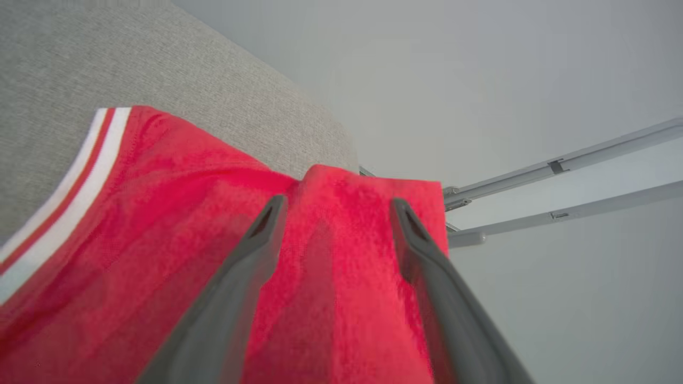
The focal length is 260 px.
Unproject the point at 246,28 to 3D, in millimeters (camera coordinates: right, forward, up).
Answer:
(-172, 476, 297)

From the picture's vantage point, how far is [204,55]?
0.714 ft

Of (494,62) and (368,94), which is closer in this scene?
(494,62)

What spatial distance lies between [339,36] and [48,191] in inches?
18.91

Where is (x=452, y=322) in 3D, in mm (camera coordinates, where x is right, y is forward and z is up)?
(27, 61, -32)

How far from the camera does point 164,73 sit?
0.18 m

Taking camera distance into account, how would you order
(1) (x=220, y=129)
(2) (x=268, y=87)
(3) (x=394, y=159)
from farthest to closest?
(3) (x=394, y=159) → (2) (x=268, y=87) → (1) (x=220, y=129)

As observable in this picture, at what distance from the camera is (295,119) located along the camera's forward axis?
27.1 centimetres

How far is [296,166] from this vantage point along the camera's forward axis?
24.7 centimetres

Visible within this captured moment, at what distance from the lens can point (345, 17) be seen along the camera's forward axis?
0.45m

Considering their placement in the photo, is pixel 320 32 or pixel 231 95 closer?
pixel 231 95

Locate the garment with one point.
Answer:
[160,235]

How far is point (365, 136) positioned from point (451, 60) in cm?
27.8

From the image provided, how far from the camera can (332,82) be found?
565 millimetres

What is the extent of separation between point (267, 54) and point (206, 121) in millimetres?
393

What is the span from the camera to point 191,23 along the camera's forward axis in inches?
8.80

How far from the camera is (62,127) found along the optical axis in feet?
0.43

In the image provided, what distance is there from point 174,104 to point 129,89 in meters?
0.03
